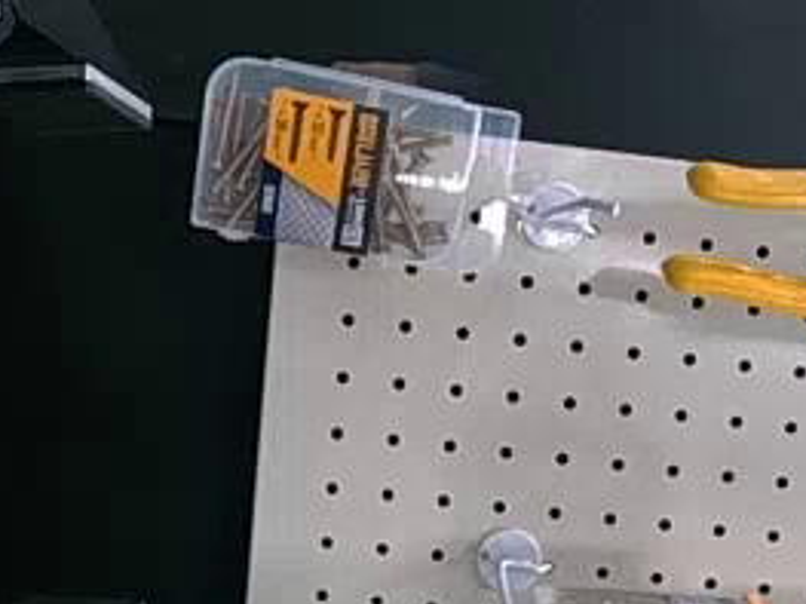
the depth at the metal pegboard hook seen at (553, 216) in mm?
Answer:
335 mm
